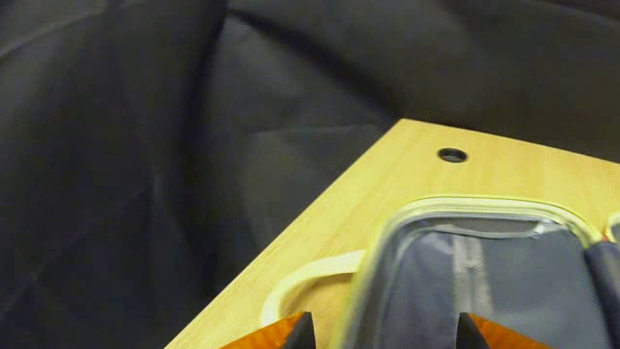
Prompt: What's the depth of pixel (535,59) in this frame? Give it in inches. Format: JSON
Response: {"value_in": 16.0}

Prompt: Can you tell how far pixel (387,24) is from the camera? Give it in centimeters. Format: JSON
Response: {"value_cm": 52.9}

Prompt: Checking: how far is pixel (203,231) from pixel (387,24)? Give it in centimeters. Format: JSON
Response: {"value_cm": 65.3}

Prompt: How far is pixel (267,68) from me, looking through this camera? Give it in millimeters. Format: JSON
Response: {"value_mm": 653}

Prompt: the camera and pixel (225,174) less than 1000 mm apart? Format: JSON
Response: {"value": true}

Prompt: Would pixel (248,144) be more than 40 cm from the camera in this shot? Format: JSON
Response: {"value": true}

